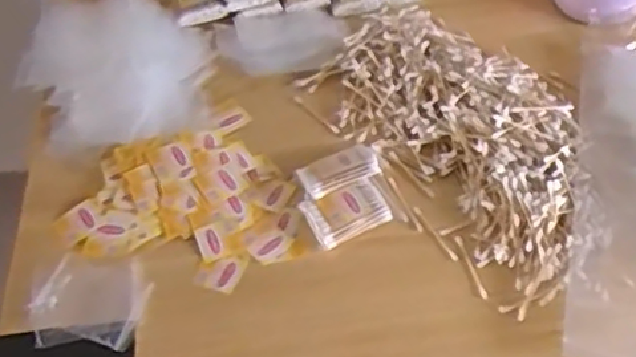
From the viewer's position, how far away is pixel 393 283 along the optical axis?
68.7cm

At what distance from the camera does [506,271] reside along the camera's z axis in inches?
26.91

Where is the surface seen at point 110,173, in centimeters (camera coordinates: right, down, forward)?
(-20.7, -0.5, 78.7)

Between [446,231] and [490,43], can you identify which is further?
[490,43]

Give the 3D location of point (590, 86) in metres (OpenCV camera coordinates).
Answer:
(0.287, -0.096, 0.811)

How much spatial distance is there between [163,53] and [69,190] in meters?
0.186

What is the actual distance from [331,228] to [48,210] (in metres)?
0.293

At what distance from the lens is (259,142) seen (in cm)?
80.7

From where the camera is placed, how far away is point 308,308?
68.0 cm

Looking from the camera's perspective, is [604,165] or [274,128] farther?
[274,128]

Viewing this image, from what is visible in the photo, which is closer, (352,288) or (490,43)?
(352,288)

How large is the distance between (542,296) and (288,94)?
34.9 centimetres

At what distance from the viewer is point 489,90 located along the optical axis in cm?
77.7

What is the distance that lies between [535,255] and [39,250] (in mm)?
468

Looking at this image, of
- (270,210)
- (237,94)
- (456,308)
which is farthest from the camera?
(237,94)

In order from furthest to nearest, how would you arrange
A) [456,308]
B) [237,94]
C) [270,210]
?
[237,94], [270,210], [456,308]

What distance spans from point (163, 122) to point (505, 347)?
429mm

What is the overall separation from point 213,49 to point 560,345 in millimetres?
502

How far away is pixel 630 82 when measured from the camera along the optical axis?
31.28 inches

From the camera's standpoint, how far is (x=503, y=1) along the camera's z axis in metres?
0.934

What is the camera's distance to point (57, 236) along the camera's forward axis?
761 millimetres

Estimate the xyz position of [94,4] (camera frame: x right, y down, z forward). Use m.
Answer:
(-0.266, -0.207, 0.946)

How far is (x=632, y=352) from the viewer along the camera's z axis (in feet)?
2.003
